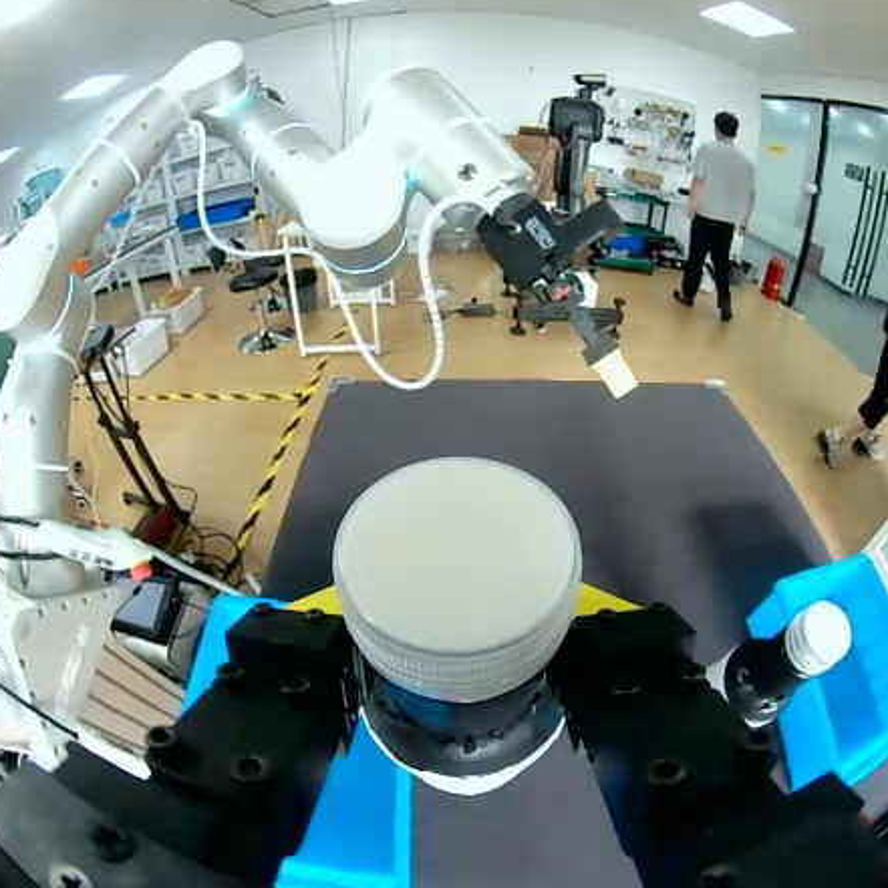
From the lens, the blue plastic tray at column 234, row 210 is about 3.080 m away.
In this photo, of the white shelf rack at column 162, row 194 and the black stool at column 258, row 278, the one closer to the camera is the black stool.
